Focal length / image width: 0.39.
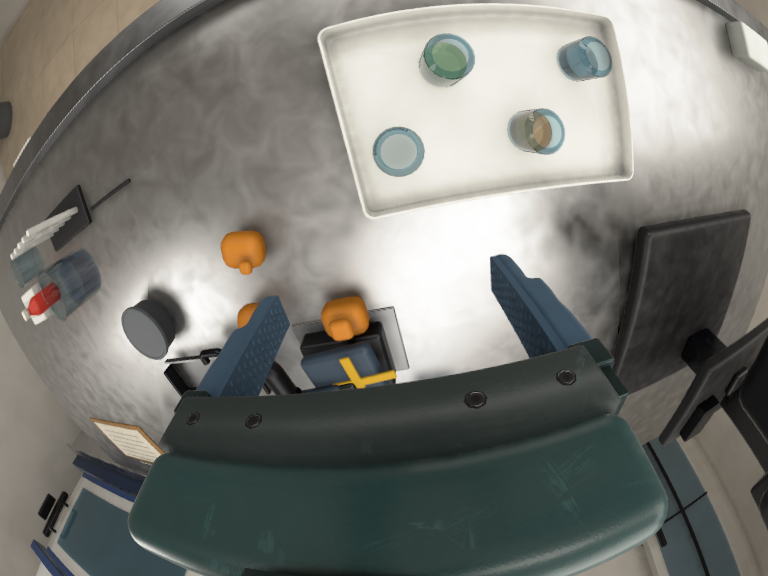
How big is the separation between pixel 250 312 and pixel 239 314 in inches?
0.86

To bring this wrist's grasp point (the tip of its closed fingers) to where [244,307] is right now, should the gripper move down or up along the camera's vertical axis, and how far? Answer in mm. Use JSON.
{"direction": "down", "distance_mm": 29}

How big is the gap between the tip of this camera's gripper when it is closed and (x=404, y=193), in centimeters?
27.0

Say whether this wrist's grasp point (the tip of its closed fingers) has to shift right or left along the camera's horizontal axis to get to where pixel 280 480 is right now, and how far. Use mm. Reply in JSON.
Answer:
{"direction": "left", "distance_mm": 19}

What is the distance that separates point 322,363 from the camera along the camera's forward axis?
0.438 m

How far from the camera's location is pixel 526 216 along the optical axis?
0.402m

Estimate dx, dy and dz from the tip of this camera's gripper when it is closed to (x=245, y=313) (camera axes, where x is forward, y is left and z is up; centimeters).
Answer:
(28.6, 21.8, -3.8)

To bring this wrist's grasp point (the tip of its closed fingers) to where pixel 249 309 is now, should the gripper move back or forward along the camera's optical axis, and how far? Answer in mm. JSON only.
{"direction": "forward", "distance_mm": 290}

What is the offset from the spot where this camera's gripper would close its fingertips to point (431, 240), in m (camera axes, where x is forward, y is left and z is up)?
(0.272, -0.069, 0.071)

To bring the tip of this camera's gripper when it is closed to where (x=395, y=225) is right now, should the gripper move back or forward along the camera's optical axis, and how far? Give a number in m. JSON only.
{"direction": "forward", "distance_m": 0.262}

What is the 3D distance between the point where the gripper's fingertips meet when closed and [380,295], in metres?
0.316

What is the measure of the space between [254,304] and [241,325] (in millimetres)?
40

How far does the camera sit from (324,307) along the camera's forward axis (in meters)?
0.447

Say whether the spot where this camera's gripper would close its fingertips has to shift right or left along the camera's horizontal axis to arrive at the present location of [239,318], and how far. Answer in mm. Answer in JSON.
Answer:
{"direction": "left", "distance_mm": 230}

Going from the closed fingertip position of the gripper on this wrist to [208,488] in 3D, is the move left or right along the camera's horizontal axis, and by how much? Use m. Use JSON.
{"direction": "left", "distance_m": 0.036}

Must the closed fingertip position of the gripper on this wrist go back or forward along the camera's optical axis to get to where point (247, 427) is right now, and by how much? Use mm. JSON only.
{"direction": "back", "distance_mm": 93}

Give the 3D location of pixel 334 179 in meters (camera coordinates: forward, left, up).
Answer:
(0.384, 0.067, 0.147)

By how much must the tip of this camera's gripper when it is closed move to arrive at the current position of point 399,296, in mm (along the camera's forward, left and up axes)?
(317, -25, -11)

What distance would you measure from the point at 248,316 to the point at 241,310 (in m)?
0.020

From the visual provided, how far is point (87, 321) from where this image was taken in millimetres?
524
